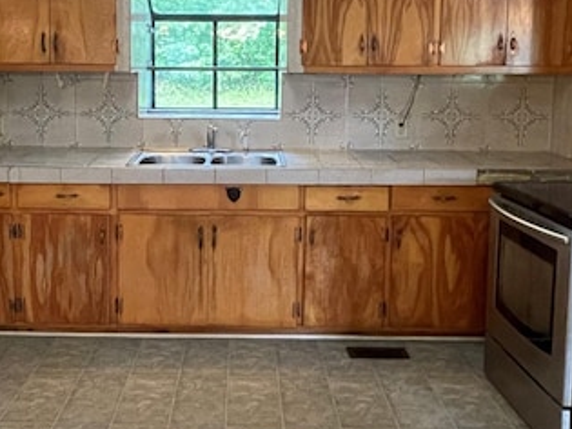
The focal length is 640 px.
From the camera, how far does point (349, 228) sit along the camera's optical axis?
333 cm

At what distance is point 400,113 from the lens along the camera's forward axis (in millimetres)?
3834

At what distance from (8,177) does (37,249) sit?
401mm

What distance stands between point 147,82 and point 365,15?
4.58 feet

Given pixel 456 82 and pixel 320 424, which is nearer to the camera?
pixel 320 424

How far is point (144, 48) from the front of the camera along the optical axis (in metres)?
3.72

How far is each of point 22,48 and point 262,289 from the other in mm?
1842

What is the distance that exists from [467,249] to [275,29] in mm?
1733

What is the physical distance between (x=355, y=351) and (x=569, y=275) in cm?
125

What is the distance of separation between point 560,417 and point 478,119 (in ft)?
6.22

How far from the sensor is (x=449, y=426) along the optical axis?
2.72 meters

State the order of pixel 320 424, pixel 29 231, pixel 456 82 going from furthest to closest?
pixel 456 82 → pixel 29 231 → pixel 320 424

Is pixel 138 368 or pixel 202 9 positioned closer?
pixel 138 368

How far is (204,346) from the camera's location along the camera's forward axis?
334cm

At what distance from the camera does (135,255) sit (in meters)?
3.27

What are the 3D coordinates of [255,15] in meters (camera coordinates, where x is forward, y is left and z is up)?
(3.92, 0.19, 1.25)

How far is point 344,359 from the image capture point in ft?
10.7

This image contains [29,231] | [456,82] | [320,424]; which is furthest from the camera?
[456,82]

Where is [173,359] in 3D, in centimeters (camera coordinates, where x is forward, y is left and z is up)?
(319, 55, -69)

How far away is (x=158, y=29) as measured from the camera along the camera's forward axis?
391 centimetres

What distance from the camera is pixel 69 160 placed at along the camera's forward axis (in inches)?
128

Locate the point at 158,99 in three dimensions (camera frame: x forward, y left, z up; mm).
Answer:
(3955, 807, 731)
